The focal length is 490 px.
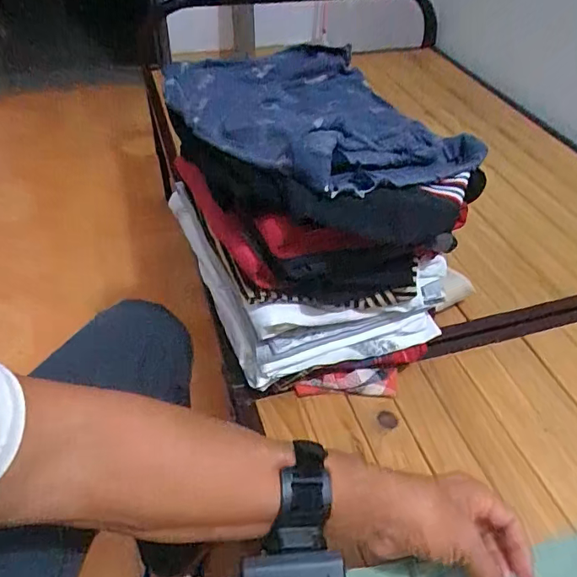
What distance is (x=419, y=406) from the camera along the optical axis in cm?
53.7

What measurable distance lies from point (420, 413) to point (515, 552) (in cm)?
17.1

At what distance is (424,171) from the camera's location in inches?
17.60

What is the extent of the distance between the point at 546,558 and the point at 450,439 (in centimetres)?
13.2

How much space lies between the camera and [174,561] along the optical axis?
0.699 metres

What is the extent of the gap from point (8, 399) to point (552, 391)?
1.771 feet

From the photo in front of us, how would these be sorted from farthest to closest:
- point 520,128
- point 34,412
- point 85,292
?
point 85,292 > point 520,128 > point 34,412

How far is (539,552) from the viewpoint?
42.3cm

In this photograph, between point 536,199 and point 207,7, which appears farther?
point 207,7

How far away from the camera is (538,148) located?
1.012 m

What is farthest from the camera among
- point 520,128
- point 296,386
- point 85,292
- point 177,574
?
point 85,292

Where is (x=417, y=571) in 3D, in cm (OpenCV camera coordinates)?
(10.6, 23.2, 40.1)

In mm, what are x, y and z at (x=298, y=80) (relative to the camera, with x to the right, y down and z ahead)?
(11, -237, 556)

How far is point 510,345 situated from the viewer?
605mm

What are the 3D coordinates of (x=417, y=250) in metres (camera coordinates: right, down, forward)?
(0.123, -0.037, 0.467)

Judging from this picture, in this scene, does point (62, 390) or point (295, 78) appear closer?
point (62, 390)

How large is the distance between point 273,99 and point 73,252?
3.988ft

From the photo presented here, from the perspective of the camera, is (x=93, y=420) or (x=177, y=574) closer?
(x=93, y=420)

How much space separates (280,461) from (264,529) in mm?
47

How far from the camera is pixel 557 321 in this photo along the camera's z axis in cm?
65.9

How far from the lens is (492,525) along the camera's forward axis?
387mm

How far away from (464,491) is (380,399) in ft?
0.537

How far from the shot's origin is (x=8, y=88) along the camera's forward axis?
64.03 inches
